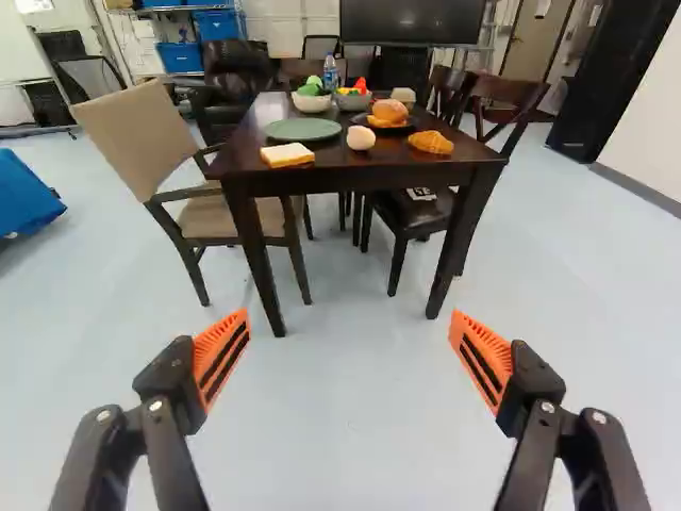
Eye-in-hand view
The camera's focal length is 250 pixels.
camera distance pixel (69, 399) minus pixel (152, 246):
-647 mm
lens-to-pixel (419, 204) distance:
1079 mm
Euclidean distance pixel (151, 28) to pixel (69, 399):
3937 mm
